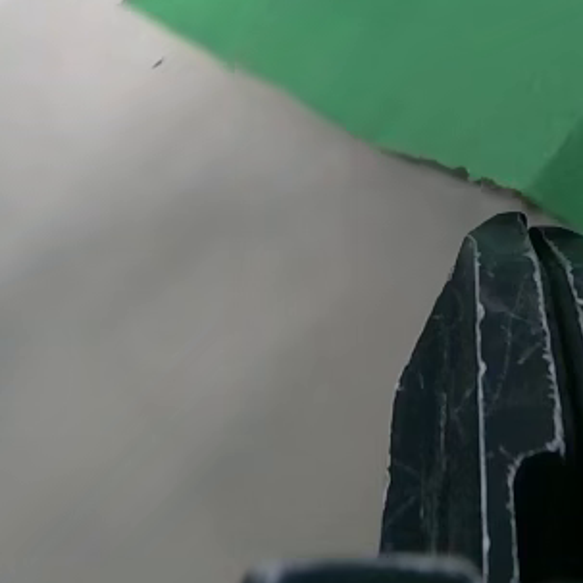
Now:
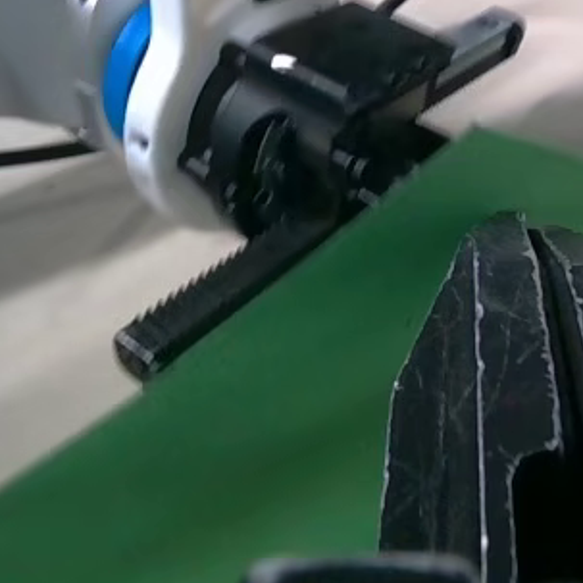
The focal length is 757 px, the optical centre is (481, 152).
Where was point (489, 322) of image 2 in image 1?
on the gripper
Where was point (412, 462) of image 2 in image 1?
on the gripper
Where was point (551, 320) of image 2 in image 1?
on the gripper
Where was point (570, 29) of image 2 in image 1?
out of view
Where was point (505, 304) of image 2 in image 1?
on the gripper
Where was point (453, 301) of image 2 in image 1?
on the gripper
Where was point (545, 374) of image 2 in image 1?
on the gripper
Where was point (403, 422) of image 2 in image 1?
on the gripper
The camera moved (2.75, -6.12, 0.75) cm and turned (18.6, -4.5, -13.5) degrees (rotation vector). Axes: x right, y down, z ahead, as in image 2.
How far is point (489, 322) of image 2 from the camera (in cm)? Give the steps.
Same point in image 1: it moves with the camera, so can't triangulate
Estimated depth ≈ 6.9 cm
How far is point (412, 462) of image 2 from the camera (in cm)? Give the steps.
Same point in image 1: it moves with the camera, so can't triangulate
Estimated depth ≈ 6.1 cm
